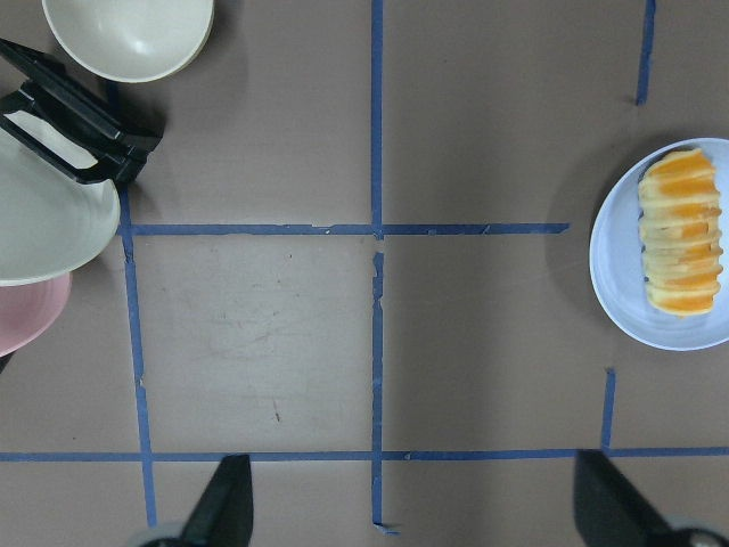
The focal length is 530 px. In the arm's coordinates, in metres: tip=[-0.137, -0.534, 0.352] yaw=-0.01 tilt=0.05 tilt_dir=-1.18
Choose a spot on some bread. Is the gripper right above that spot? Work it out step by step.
Bread: at (677, 190)
Spot straight below the gripper: (375, 275)
Gap right in the picture ≈ 0.265 m
Gap up in the picture ≈ 0.076 m
Picture right, in the arm's axes = (cos(yaw), sin(yaw)) = (cos(-0.01), sin(-0.01)) = (1.000, -0.010)
Picture up, in the arm's axes = (-sin(yaw), cos(yaw)) = (0.010, 1.000)
Move = gap right × picture right + gap up × picture up = 0.265 × (1.000, -0.010) + 0.076 × (0.010, 1.000) = (0.266, 0.073) m
Goal = tip + move = (-0.137, -0.534) + (0.266, 0.073) = (0.129, -0.461) m
Distance to move = √(0.266² + 0.073²) = 0.276 m
Lined up (within 0.02 m)? 0.276 ≥ 0.02, so no
